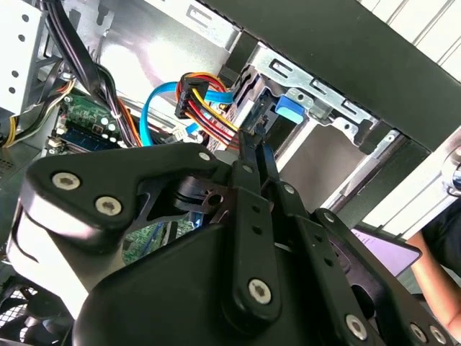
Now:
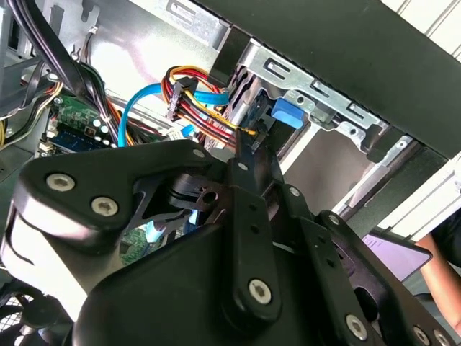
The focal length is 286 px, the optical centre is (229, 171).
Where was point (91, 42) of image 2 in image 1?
[101, 45]
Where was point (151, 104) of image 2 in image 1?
[156, 105]
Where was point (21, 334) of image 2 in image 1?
[26, 325]
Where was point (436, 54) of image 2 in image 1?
[418, 58]
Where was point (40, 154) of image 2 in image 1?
[48, 151]
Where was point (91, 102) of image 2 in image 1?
[103, 100]
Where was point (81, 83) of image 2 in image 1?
[96, 82]
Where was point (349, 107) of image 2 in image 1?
[344, 104]
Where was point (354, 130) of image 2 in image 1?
[347, 125]
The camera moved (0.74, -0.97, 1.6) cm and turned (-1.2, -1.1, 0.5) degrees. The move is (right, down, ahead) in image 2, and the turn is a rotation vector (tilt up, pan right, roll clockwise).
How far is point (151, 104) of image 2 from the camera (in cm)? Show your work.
Match in image 1: (156, 105)
Lens distortion: small
Without the rotation = (156, 105) rotated by (1.2, 1.1, -0.5) degrees = (161, 100)
Shift in x = 161 - 151 = 10 px
Pixels from centre = 161 - 229 = -68 px
Depth = (focal length · move right - pixels from centre · move ahead) / shift = (286 · 0.74 - (-68) · 1.6) / 10 = (211.64 - (-108.8)) / 10 = 320.44 / 10 = 32.0 cm
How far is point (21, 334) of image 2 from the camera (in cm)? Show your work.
Match in image 1: (26, 325)
Lens distortion: small
Without the rotation = (26, 325) rotated by (1.2, 1.1, -0.5) degrees = (38, 317)
Shift in x = 38 - 21 = 17 px
Pixels from centre = 38 - 229 = -191 px
Depth = (focal length · move right - pixels from centre · move ahead) / shift = (286 · 0.74 - (-191) · 1.6) / 17 = (211.64 - (-305.6)) / 17 = 517.24 / 17 = 30.4 cm
